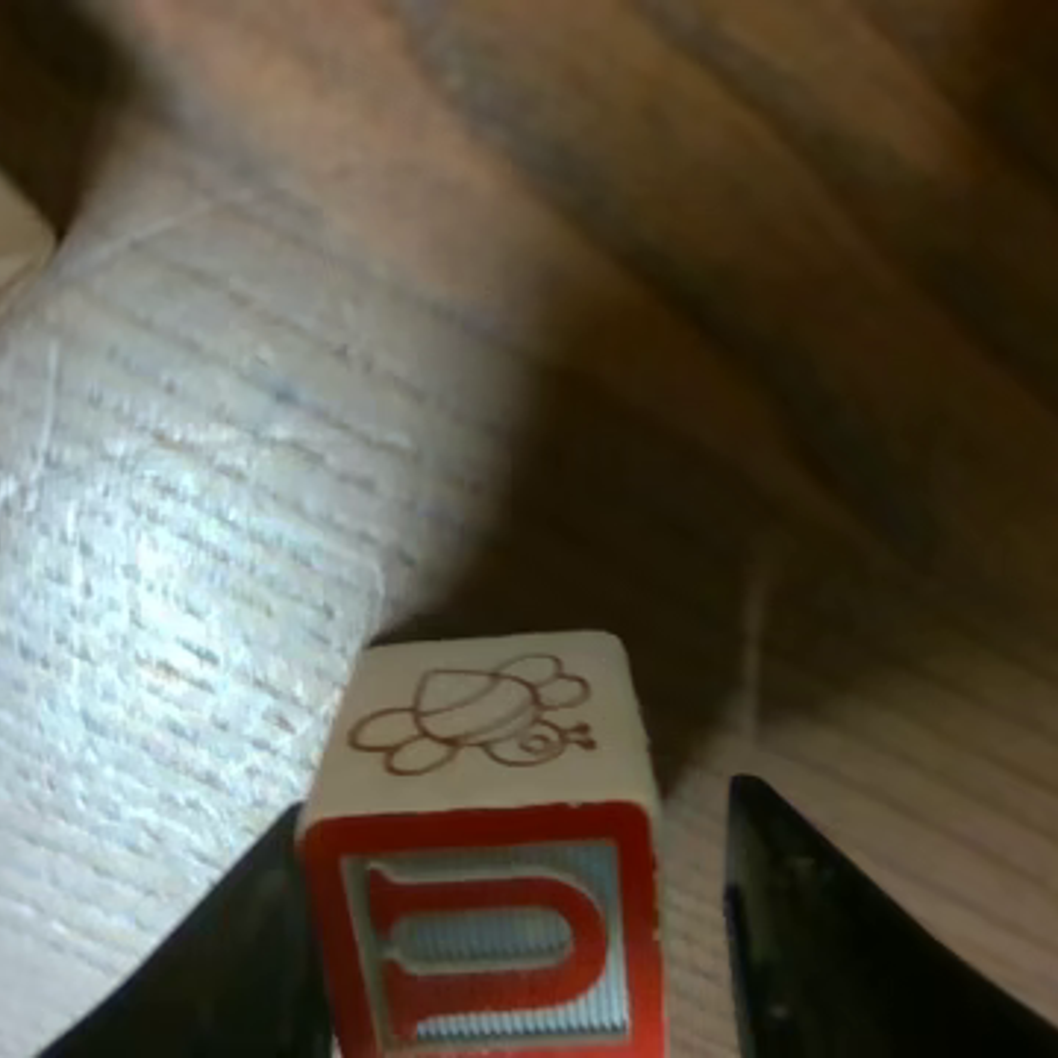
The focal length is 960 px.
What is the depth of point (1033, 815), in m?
0.111
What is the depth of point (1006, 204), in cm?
8.9
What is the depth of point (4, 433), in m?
0.099
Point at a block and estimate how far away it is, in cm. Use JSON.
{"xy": [483, 812], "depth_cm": 7.6}
